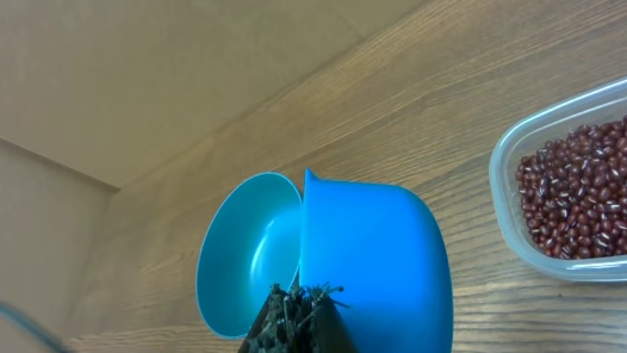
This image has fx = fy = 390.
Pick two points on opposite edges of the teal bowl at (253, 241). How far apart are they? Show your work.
True size ~ 16.7 cm
Edges: (227, 338), (274, 173)
Apparent size = sqrt((274 - 227)**2 + (338 - 173)**2) = 172 px
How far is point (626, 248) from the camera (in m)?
0.227
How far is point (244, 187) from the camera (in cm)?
43.7
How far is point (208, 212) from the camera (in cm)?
67.2
